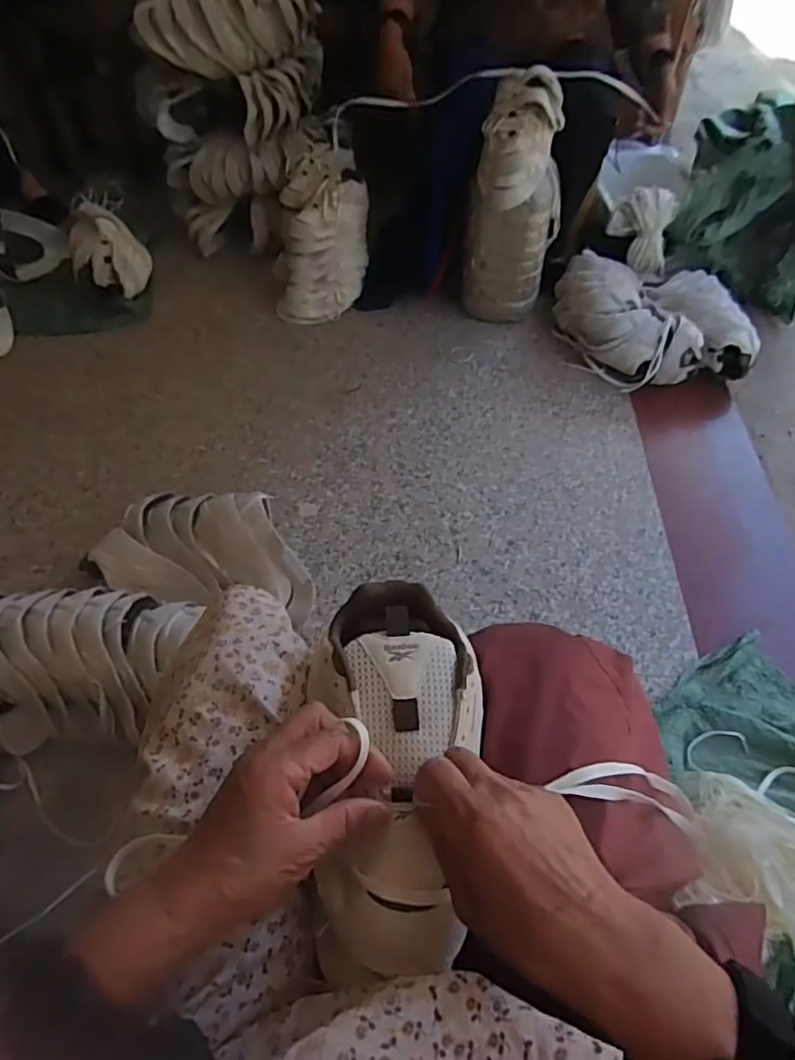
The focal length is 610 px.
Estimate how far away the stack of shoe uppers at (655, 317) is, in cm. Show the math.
Edges: (552, 310), (759, 348)
True size ≈ 45.9 cm
Size in the image = sqrt((759 - 552)^2 + (348 - 310)^2) = 210 px
Depth = focal length * true size / size in the image = 610 * 45.9 / 210 = 133.3 cm
